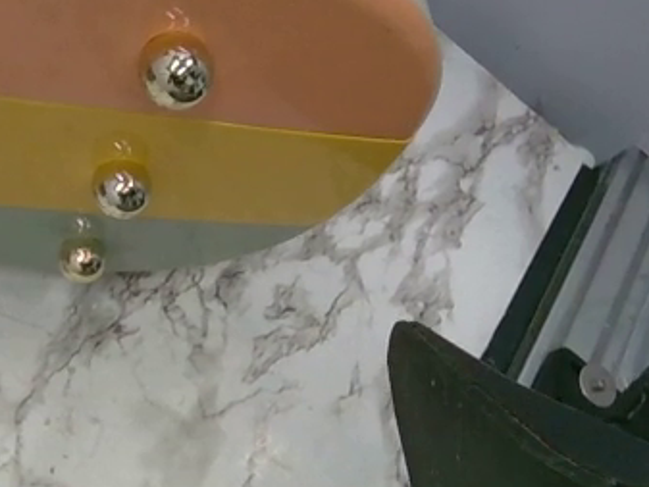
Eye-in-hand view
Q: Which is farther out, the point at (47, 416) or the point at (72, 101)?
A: The point at (47, 416).
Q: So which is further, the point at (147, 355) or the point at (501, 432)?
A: The point at (147, 355).
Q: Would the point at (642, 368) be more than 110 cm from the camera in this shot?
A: No.
